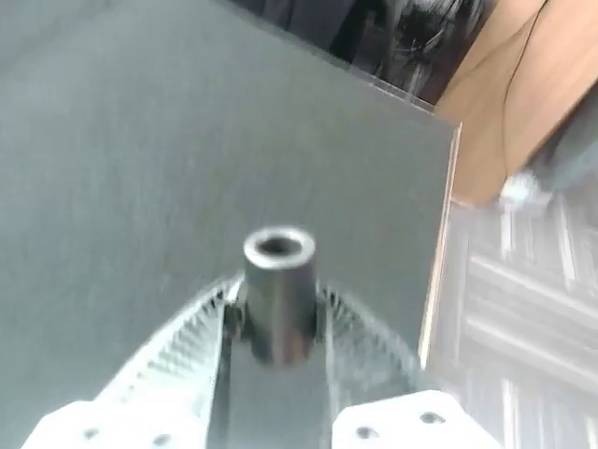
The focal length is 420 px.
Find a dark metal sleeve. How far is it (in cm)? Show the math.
Location: (278, 290)
Endpoints: (246, 295), (316, 297)
Size in pixels = √((316 − 246)² + (297 − 295)²) = 70 px
Actual size ≈ 1.9 cm
Distance from the camera = focal length × actual size ÷ size in pixels = 420 × 1.9 ÷ 70 = 11.4 cm
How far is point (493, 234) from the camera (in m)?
1.489
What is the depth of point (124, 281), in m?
0.212
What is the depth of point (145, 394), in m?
0.086
